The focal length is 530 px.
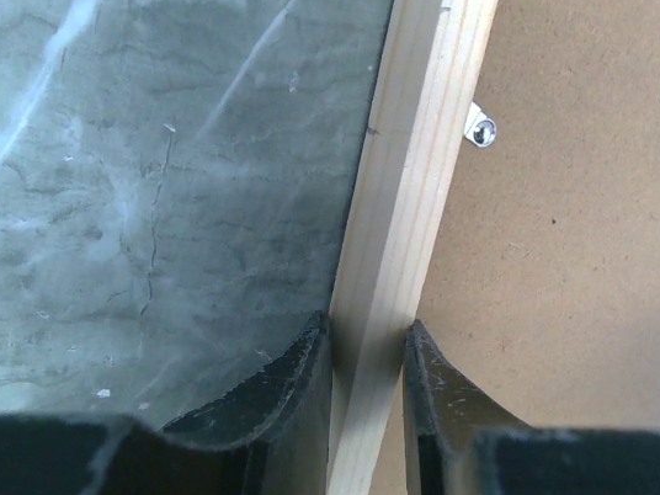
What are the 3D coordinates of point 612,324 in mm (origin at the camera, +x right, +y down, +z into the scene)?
(125, 34, 221)

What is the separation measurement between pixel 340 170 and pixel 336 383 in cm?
6.4

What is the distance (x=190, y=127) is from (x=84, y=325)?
0.052 meters

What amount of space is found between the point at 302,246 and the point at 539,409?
14.4cm

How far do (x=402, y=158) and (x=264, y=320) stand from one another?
0.058 meters

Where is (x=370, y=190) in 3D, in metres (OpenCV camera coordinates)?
(0.011, -0.015, 0.138)

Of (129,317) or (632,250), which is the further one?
(632,250)

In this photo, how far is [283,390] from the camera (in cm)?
9.4

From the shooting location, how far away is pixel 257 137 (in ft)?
0.422

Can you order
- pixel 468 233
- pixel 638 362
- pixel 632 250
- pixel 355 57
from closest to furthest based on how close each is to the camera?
pixel 355 57
pixel 468 233
pixel 632 250
pixel 638 362

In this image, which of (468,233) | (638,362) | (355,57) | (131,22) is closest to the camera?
(131,22)

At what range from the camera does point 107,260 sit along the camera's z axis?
0.413ft

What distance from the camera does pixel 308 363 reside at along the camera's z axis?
113 mm

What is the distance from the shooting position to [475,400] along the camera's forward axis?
8.5 cm

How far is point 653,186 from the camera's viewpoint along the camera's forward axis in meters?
0.195

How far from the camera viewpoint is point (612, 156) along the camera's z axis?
0.179 metres

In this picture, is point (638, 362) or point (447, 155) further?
point (638, 362)

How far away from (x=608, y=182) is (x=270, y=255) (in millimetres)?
127

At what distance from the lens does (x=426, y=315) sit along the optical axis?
0.171 meters

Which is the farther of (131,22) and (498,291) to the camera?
(498,291)

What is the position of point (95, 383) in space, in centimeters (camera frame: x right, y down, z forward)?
(-5.7, 3.3, 13.6)

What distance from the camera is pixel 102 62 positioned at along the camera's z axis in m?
0.111

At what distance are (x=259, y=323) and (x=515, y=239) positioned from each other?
0.089 meters
